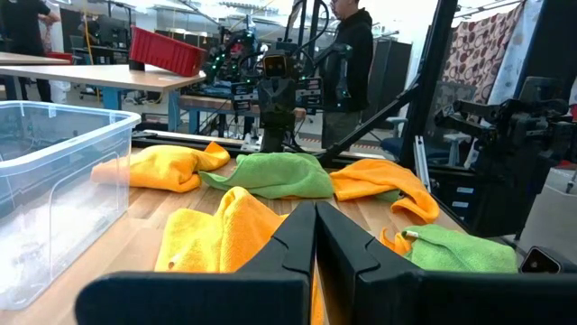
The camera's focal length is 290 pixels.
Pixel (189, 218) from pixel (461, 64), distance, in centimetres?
389.4 cm
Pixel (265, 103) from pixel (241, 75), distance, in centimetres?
10.7 cm
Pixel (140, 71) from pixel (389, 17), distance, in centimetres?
381.6 cm
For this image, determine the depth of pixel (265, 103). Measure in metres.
0.570 m
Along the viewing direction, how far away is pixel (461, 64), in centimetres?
339.8 cm
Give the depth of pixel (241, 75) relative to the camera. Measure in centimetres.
62.5 cm
